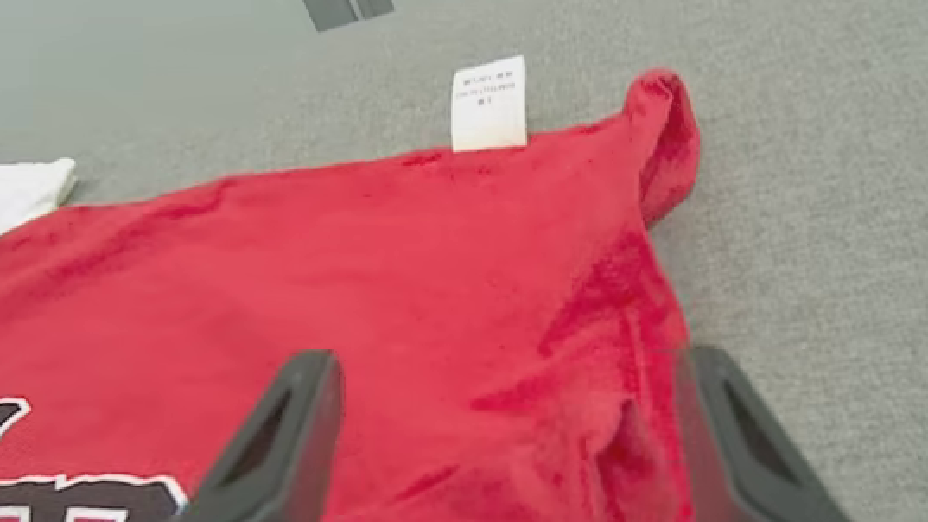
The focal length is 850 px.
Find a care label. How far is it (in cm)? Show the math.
Pixel: (486, 85)
Edge pixels: (487, 65), (489, 148)
Size in pixels = sqrt((489 - 487)^2 + (148 - 65)^2) = 83 px
Physical size: about 2.9 cm
Distance from the camera = focal length * physical size / size in pixels = 850 * 2.9 / 83 = 29.7 cm
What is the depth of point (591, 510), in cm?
14.5
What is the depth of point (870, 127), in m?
0.259
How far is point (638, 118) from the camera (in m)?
0.260
